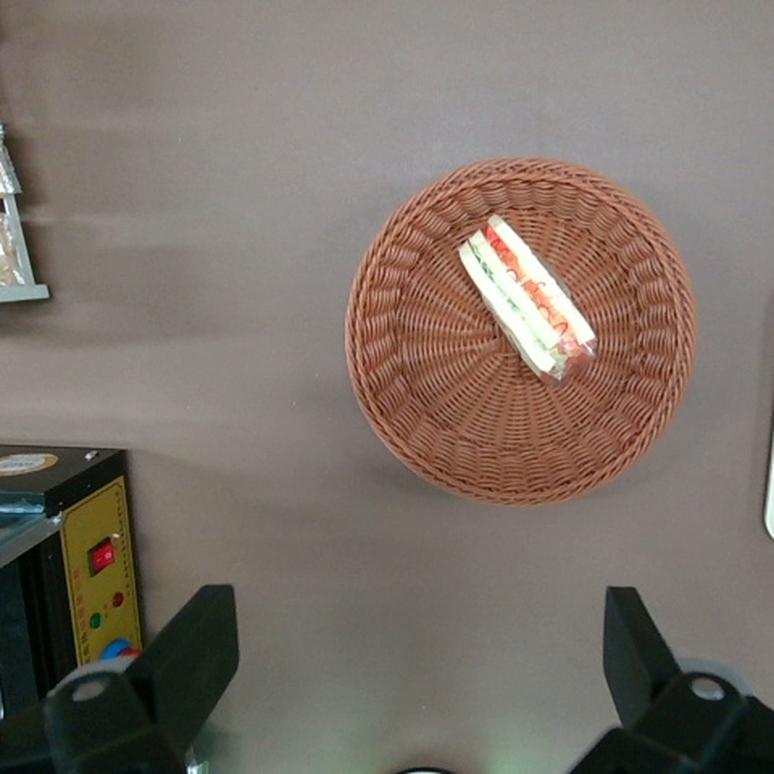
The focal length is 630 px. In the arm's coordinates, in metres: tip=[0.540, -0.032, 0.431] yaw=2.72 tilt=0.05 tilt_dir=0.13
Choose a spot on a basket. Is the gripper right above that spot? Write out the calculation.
Basket: pixel (436, 389)
Where the gripper would land: (474, 365)
Gap right in the picture ≈ -0.036 m
Gap up in the picture ≈ -0.023 m
Picture right, in the arm's axes = (cos(yaw), sin(yaw)) = (cos(2.72), sin(2.72)) = (-0.912, 0.409)
Picture up, in the arm's axes = (-sin(yaw), cos(yaw)) = (-0.409, -0.912)
Move = gap right × picture right + gap up × picture up = -0.036 × (-0.912, 0.409) + (-0.023) × (-0.409, -0.912) = (0.042, 0.006) m
Goal = tip + move = (0.540, -0.032) + (0.042, 0.006) = (0.582, -0.026) m
Distance to move = √(0.042² + 0.006²) = 0.042 m
Lined up (within 0.02 m)? 0.042 ≥ 0.02, so no
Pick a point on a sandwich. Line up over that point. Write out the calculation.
Sandwich: pixel (529, 299)
Where the gripper would land: (474, 365)
Gap right in the picture ≈ 0.046 m
Gap up in the picture ≈ 0.063 m
Picture right, in the arm's axes = (cos(yaw), sin(yaw)) = (cos(2.72), sin(2.72)) = (-0.912, 0.409)
Picture up, in the arm's axes = (-sin(yaw), cos(yaw)) = (-0.409, -0.912)
Move = gap right × picture right + gap up × picture up = 0.046 × (-0.912, 0.409) + 0.063 × (-0.409, -0.912) = (-0.068, -0.039) m
Goal = tip + move = (0.540, -0.032) + (-0.068, -0.039) = (0.472, -0.071) m
Distance to move = √((-0.068)² + (-0.039)²) = 0.078 m
Lined up already (within 0.02 m)? 0.078 ≥ 0.02, so no
